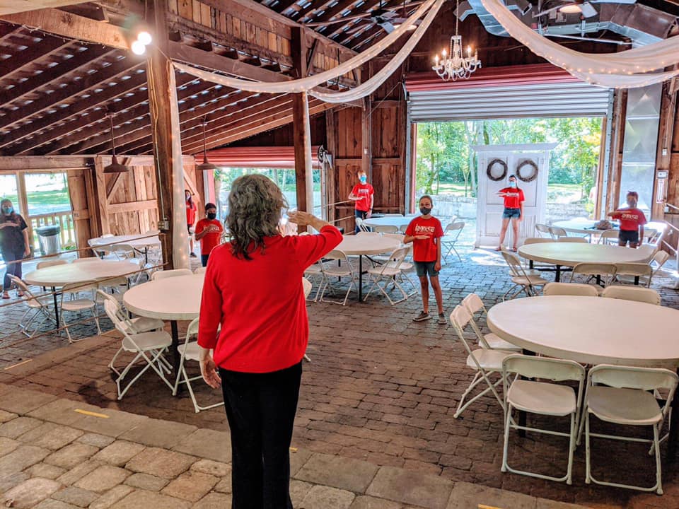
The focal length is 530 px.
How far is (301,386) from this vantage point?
454 cm

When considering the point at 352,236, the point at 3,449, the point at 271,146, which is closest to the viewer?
the point at 3,449

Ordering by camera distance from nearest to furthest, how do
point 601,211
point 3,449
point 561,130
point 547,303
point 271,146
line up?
point 3,449
point 547,303
point 601,211
point 271,146
point 561,130

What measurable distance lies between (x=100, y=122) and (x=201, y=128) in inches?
97.7

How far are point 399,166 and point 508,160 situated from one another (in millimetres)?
2800

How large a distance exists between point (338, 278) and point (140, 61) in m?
4.31

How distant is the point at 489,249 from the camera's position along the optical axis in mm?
11336

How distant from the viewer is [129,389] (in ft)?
14.9

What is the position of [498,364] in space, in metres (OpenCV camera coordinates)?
(1.13, 0.78, 3.77)

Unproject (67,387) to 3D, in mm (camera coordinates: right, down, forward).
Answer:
(-2331, 1137, 4574)

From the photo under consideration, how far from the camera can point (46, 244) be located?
11195 mm

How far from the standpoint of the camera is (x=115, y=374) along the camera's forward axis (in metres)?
4.85

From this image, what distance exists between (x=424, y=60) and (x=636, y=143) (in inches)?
192

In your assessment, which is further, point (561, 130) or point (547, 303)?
point (561, 130)

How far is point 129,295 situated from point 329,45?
7.51 m

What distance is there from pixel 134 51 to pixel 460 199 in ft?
52.1

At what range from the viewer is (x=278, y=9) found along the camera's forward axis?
8.47 meters

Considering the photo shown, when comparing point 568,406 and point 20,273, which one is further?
point 20,273

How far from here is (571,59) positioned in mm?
4965

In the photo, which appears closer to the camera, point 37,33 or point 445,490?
point 445,490

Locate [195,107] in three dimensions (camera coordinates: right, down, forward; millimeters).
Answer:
(-2779, -2834, 10305)

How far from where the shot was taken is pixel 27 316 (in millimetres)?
7395

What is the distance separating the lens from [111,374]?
191 inches
